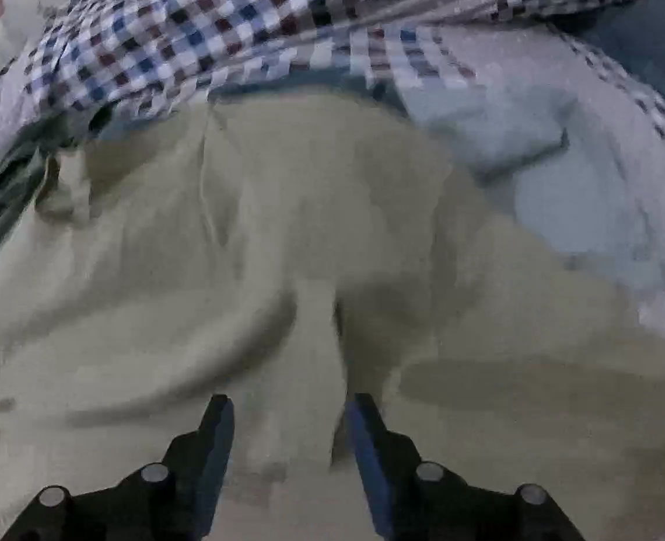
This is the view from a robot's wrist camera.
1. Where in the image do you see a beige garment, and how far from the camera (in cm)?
column 182, row 286, 18.3cm
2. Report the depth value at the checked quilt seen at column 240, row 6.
40.3cm
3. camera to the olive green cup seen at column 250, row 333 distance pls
not in frame
